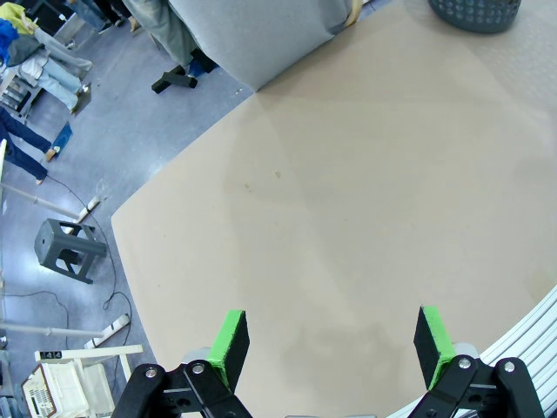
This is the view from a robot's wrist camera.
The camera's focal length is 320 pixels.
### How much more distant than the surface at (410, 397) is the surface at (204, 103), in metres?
1.552

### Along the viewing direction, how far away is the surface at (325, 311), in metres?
0.423

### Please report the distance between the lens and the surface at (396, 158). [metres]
0.445

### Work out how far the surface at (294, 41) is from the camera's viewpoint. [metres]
0.513

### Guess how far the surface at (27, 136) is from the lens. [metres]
2.214

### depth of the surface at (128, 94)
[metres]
2.305

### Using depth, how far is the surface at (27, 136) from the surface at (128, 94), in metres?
1.131

